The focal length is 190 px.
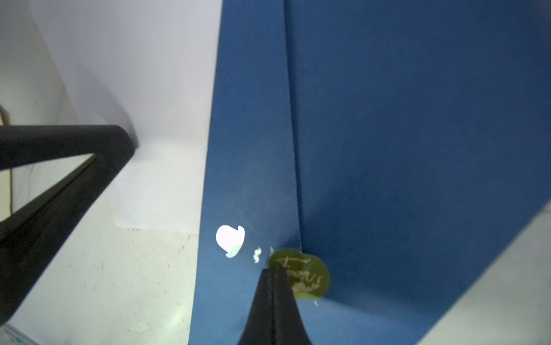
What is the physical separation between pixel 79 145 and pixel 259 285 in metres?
0.094

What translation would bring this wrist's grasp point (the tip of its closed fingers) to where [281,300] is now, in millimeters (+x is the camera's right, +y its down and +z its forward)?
(3, -5, -23)

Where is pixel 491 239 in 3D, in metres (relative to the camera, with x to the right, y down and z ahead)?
(0.073, 0.022, 0.064)

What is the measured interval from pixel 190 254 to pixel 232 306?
1.54 inches

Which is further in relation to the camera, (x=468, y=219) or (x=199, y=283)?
(x=199, y=283)

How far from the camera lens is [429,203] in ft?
0.221

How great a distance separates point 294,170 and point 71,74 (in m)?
0.132

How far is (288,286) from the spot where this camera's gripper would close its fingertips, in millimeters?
18

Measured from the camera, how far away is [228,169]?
9.0cm

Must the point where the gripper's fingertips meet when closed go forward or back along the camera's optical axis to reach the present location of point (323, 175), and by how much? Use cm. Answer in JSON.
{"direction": "back", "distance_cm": 1.9}

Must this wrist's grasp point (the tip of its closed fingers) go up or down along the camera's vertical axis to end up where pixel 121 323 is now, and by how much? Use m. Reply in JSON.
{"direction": "down", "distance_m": 0.089}

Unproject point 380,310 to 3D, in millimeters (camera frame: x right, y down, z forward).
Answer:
(48, 59, 86)

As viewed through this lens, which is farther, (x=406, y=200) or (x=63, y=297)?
(x=63, y=297)

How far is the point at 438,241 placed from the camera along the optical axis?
0.070m

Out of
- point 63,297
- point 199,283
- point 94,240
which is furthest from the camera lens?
point 63,297

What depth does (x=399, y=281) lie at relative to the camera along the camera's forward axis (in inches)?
3.11

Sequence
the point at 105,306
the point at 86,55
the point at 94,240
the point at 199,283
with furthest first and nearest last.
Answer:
the point at 105,306
the point at 94,240
the point at 199,283
the point at 86,55

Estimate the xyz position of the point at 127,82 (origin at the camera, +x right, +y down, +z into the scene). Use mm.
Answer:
(-71, -39, 94)

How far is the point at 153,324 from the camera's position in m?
0.165

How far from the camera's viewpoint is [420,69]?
57 mm

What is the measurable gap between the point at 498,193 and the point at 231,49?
0.328 feet

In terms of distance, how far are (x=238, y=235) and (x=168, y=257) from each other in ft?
0.204

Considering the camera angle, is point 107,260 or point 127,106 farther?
point 107,260

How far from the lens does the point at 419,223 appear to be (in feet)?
0.230

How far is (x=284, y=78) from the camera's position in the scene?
7.0cm

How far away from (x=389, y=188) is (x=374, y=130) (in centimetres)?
2.1

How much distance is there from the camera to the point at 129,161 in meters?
0.101
